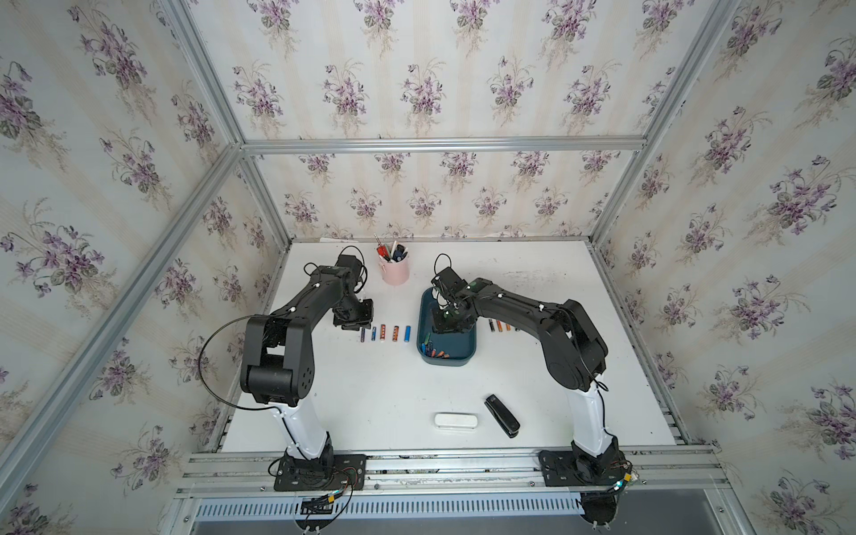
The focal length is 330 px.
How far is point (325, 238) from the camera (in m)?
1.250
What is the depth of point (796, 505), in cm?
61.7
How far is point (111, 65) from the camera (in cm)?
59.0
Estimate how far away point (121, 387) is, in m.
0.609
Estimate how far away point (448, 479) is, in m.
0.744
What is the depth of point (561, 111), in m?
0.921
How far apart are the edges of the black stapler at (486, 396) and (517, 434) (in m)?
0.108
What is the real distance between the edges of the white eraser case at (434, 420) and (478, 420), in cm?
10.7
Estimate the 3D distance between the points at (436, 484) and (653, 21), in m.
1.186
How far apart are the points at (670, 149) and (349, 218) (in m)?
1.016
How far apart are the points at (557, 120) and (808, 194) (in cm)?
55.9
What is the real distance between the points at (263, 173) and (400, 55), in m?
0.562
